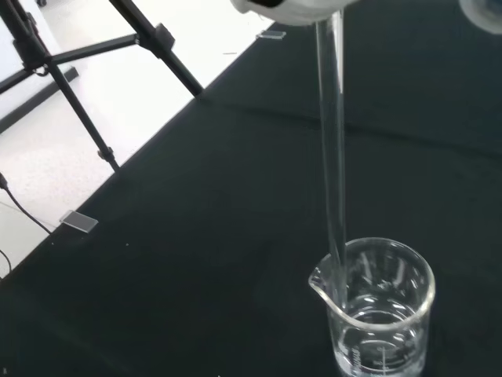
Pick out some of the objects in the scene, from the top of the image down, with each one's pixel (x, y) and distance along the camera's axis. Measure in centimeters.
black tripod: [35, 57]; 67.6 cm
clear glass beaker: [382, 328]; 26.5 cm

